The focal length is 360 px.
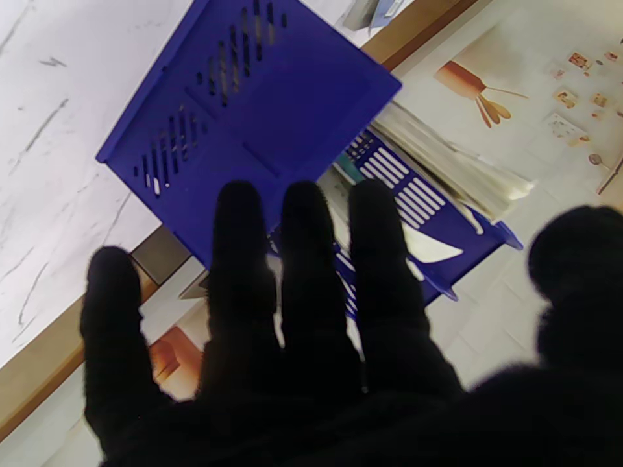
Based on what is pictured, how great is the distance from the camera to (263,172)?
0.206 m

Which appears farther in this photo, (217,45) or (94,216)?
(94,216)

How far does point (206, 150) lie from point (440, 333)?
524mm

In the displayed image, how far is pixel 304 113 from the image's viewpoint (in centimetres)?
20.1

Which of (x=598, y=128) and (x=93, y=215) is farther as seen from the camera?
(x=598, y=128)

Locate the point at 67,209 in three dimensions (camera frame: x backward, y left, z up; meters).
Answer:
(-0.271, 0.204, 0.021)

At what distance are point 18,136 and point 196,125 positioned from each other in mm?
101

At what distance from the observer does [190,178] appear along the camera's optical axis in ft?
0.703

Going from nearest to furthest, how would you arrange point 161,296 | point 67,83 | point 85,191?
point 67,83 → point 85,191 → point 161,296

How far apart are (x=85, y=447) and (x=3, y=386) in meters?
0.140

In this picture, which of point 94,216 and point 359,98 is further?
point 94,216

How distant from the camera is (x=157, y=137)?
0.709 ft

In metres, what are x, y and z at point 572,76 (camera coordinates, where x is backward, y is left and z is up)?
(-0.579, -0.381, 0.233)

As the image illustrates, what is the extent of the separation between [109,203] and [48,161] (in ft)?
0.362

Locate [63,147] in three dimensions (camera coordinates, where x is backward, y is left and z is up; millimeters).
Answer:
(-215, 165, 58)

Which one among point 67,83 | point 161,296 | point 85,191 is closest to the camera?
point 67,83

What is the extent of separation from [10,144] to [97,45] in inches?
2.96

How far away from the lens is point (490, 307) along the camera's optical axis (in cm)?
61.9

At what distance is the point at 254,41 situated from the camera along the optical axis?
0.201 m

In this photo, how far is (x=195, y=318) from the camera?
1.655 ft

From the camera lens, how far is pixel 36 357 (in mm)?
431

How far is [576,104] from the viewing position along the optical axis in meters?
0.578

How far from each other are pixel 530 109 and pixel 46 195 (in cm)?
63.4
